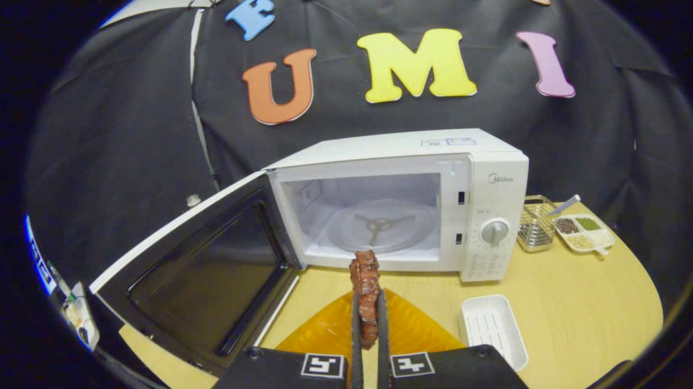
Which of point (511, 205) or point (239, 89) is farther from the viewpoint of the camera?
point (239, 89)

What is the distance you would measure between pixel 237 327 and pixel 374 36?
942 mm

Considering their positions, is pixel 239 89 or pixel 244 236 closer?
pixel 244 236

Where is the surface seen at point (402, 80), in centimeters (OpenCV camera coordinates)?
(17.6, -42.1, 64.8)

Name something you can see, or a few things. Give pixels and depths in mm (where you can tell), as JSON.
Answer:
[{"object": "white microwave oven", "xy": [400, 204], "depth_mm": 621}, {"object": "glass turntable", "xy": [379, 225]}, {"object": "wooden desk", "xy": [587, 311]}]

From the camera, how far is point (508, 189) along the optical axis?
25.9cm

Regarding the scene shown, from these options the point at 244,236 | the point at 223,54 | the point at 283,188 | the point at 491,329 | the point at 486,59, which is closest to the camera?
the point at 491,329

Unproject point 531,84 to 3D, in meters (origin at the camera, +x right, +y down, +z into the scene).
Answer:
(0.584, -0.413, 0.480)

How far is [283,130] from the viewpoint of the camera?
803mm

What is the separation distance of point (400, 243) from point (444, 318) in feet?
0.649

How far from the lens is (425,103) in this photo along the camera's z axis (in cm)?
65.2

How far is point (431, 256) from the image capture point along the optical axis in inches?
15.15

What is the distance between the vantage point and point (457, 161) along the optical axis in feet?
0.971

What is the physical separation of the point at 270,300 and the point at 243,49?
3.198 ft

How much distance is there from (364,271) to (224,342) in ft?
0.899

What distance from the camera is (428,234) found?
458 millimetres

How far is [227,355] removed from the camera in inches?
8.50

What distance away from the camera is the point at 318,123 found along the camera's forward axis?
2.503 ft
